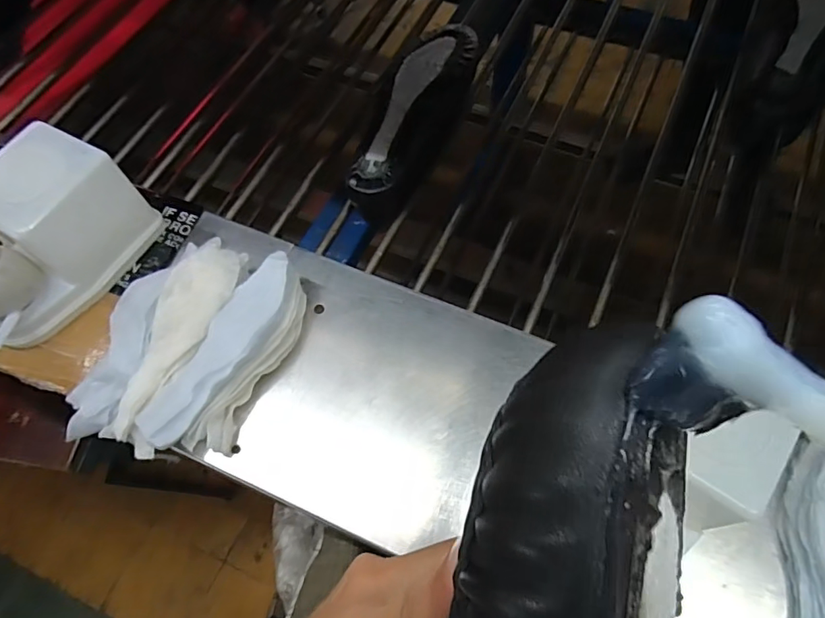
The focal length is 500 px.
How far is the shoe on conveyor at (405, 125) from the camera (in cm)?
61.8
